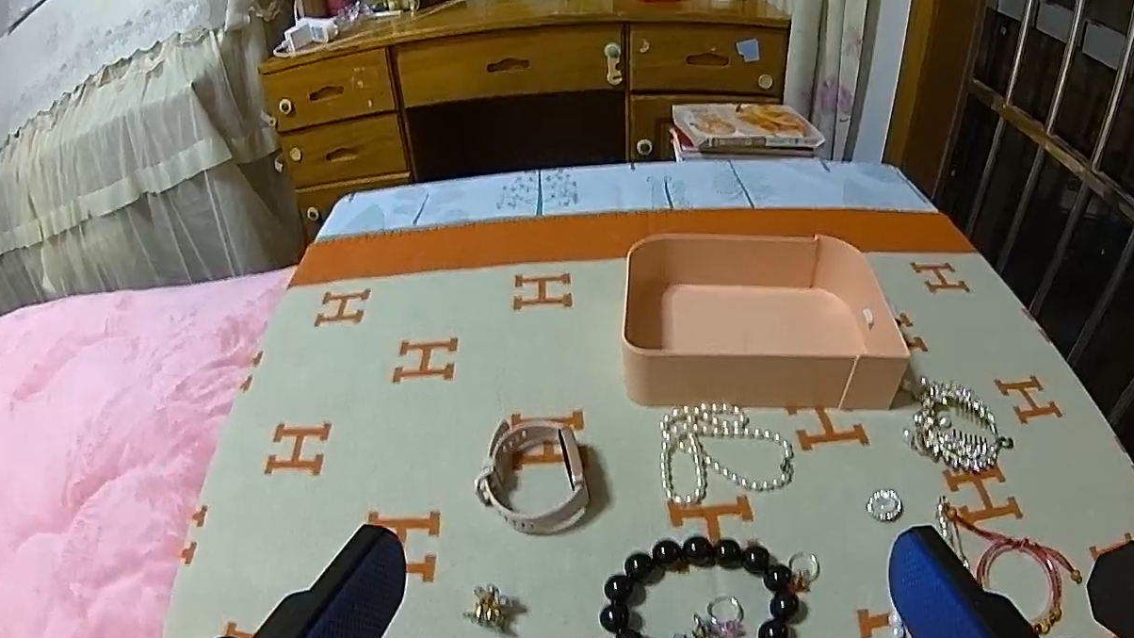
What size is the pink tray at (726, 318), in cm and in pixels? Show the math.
Physical span ≈ 18.4 cm
Edges: (624, 318), (896, 324)
Span in pixels = √((896 - 624)² + (324 - 318)²) = 272 px
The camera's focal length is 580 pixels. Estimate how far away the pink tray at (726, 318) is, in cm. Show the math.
Depth = focal length × physical span / span in pixels = 580 × 18.4 / 272 = 39.2 cm
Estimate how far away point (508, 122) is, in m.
1.386
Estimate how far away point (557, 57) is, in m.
1.060
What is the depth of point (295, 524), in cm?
29.5
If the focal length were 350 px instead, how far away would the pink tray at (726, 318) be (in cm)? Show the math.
Depth = focal length × physical span / span in pixels = 350 × 18.4 / 272 = 23.7 cm
